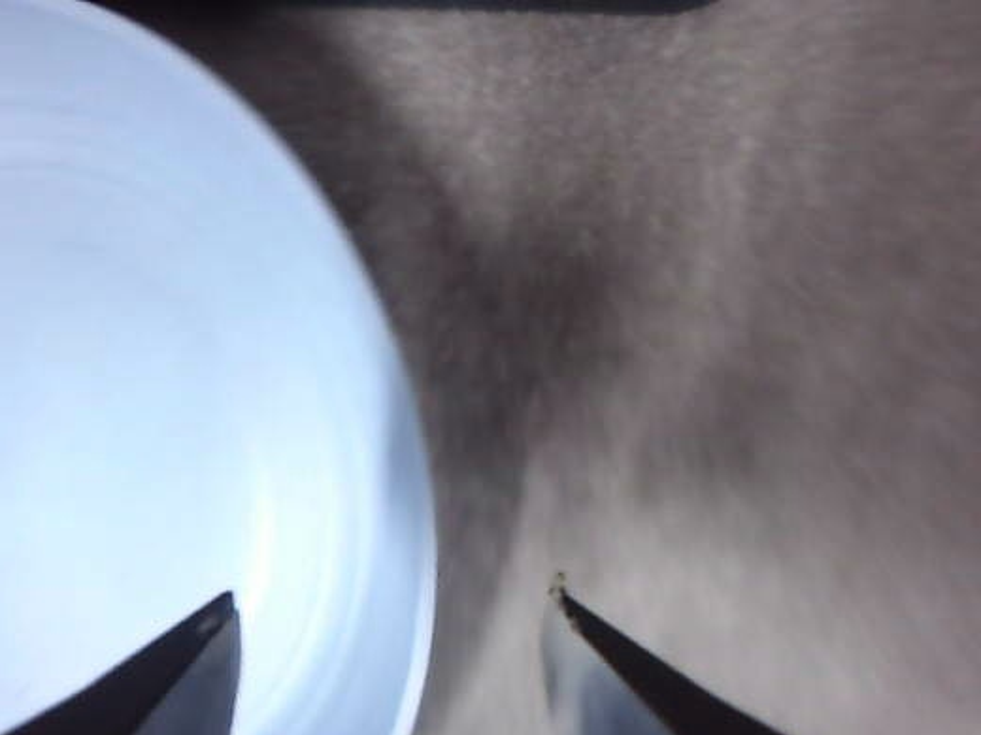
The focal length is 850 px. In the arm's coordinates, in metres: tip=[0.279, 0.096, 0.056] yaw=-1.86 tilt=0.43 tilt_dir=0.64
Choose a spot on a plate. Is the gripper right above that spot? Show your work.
Plate: at (95, 394)
Going straight down, the gripper lands at: (477, 575)
Offset right in the image ≈ -0.081 m
Offset up in the image ≈ 0.033 m
Image right, in the arm's axes = (cos(yaw), sin(yaw)) = (cos(-1.86), sin(-1.86)) = (-0.285, -0.958)
Image up, in the arm's axes = (-sin(yaw), cos(yaw)) = (0.958, -0.285)
Move = offset right * image right + offset up * image up = -0.081 * (-0.285, -0.958) + 0.033 * (0.958, -0.285) = (0.055, 0.068) m
New position = tip + move = (0.279, 0.096) + (0.055, 0.068) = (0.334, 0.164) m
Length of the move = sqrt(0.055^2 + 0.068^2) = 0.087 m
Lined up (within 0.02 m)? 0.087 >= 0.02, so no
